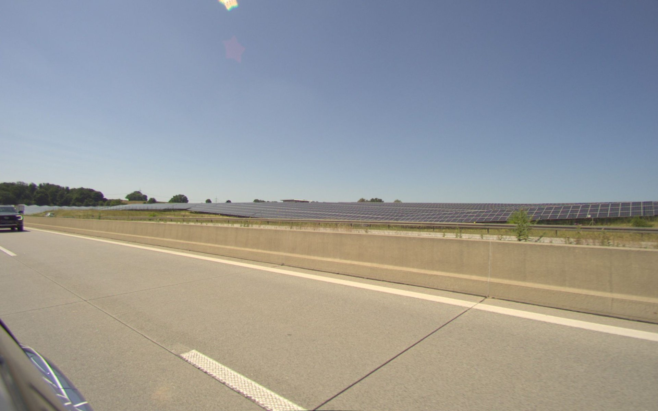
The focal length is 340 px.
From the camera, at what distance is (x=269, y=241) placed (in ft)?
30.7

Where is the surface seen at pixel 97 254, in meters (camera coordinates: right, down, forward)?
(-7.74, 1.66, 11.68)

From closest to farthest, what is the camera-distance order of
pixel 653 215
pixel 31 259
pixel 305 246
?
pixel 305 246 → pixel 31 259 → pixel 653 215

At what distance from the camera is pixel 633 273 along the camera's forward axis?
446 cm

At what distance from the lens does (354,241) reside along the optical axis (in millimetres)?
7468

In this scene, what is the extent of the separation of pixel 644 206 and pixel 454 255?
52.3 m

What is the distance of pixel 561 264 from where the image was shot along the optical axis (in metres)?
5.00

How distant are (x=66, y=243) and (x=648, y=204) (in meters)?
58.5

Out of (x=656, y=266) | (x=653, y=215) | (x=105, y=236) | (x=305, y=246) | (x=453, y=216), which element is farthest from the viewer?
(x=453, y=216)

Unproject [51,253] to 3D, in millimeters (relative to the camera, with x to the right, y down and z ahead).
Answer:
(-9643, 1689, 12127)

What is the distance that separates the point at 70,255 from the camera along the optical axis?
37.4 feet

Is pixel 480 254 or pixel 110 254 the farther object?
pixel 110 254

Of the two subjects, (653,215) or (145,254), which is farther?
(653,215)

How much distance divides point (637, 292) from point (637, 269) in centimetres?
29

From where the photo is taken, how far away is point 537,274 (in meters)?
5.17

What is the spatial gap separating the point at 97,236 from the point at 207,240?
36.9ft

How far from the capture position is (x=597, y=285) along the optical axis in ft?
15.3

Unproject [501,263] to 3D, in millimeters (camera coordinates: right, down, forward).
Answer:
(2868, 936, 5514)

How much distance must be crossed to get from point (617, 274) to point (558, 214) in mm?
51592

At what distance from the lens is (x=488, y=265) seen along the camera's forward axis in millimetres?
5617

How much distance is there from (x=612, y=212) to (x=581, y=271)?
50719mm

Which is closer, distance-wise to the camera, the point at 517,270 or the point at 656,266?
the point at 656,266

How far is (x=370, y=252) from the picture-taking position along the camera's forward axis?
23.3ft
